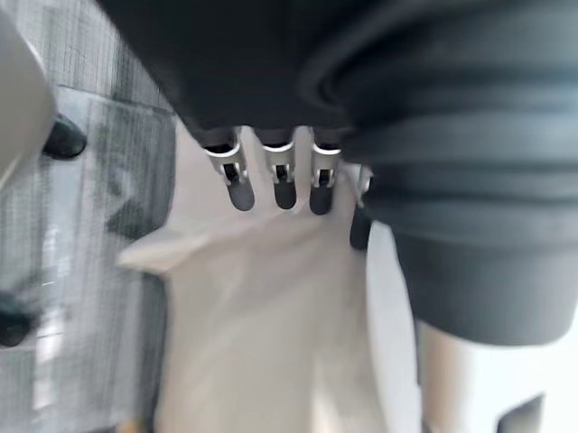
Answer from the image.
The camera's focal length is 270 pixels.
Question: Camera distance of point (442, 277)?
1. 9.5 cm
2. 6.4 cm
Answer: 2

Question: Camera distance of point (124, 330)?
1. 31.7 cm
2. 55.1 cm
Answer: 2

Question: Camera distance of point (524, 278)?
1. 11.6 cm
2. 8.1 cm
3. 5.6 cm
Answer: 3

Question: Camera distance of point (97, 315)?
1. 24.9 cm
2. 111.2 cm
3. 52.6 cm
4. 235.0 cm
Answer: 3

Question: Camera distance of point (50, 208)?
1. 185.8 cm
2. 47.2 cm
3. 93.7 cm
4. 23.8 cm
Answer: 2

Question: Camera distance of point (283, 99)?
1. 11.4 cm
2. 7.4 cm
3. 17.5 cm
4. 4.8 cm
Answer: 2

